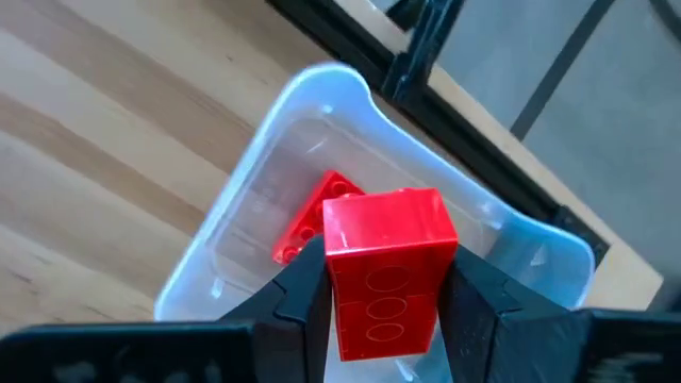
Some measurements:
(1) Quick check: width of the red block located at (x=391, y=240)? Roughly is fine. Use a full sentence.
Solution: In reality, the red block located at (x=391, y=240) is 3 centimetres wide.
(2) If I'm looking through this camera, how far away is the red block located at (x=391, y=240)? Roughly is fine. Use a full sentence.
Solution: The photo places the red block located at (x=391, y=240) at a depth of 8 centimetres.
